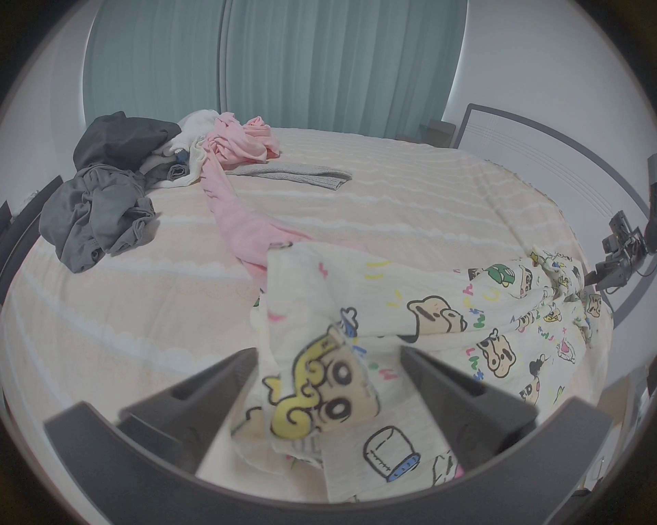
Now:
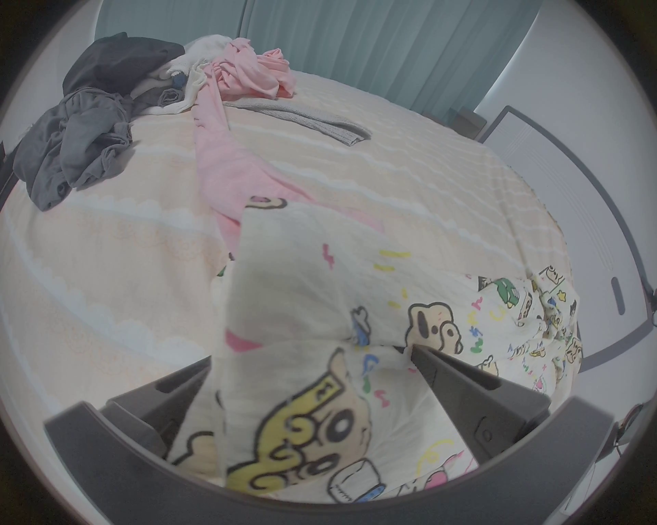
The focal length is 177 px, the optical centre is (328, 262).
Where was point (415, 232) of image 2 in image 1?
[401, 247]
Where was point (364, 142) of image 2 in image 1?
[347, 183]
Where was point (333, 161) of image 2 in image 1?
[323, 207]
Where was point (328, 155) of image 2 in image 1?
[319, 202]
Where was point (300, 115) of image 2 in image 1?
[289, 173]
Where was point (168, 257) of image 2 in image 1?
[211, 299]
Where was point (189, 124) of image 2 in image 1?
[201, 195]
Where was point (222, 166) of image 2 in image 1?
[241, 227]
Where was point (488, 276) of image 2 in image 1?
[479, 266]
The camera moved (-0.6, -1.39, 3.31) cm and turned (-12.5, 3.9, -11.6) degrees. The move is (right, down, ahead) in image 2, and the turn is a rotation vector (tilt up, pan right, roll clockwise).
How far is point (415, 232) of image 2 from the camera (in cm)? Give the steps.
Same point in image 1: (401, 247)
Lens distortion: too large to triangulate
Estimated depth: about 15.2 cm
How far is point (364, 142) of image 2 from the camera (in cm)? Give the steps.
Same point in image 1: (347, 183)
Lens distortion: too large to triangulate
Estimated depth: about 23.1 cm
